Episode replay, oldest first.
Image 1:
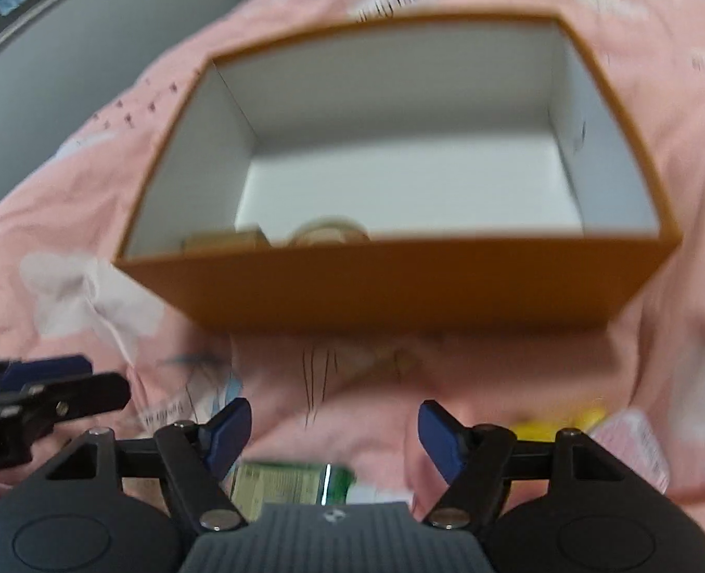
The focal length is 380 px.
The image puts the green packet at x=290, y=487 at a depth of 21 centimeters.
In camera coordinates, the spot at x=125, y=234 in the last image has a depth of 20 centimeters.
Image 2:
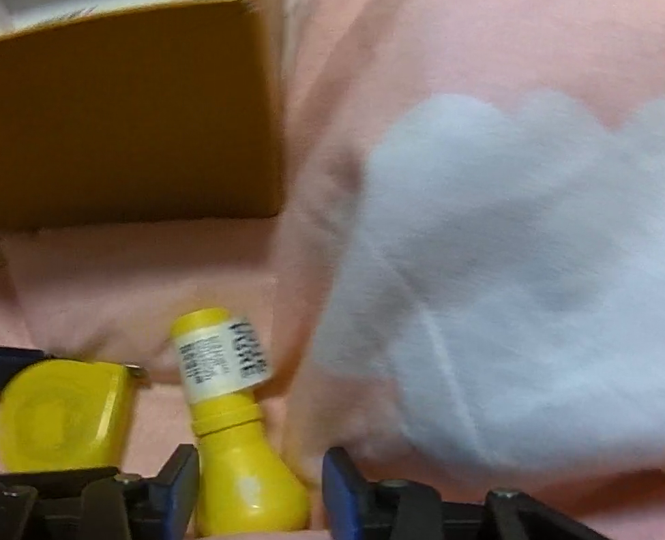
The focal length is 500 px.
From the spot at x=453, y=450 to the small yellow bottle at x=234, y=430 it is 7 centimeters.
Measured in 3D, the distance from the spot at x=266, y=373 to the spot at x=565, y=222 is 10 centimeters.
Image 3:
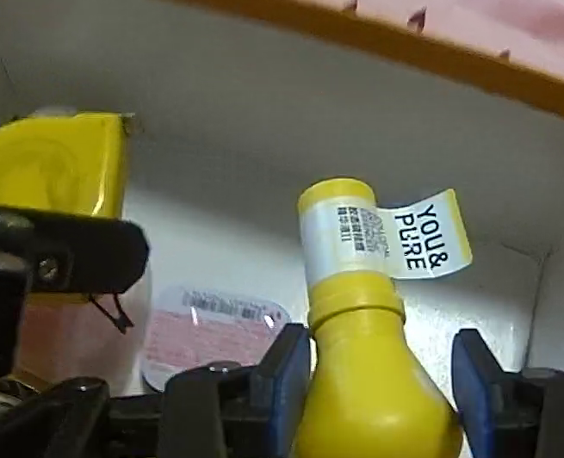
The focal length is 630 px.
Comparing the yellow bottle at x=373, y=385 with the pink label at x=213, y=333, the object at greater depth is the pink label.
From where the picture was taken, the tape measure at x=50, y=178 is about 17 centimeters away.
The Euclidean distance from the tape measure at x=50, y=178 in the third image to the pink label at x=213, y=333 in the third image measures 11 centimeters.
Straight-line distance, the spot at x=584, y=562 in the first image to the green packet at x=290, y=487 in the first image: 20 centimeters.
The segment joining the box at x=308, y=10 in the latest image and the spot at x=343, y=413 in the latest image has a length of 14 centimeters.
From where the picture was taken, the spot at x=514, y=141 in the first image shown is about 30 centimeters away.
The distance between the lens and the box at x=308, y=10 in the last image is 21 centimeters.
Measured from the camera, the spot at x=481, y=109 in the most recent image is 22 centimeters away.
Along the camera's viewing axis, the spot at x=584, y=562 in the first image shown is 4 centimeters out.
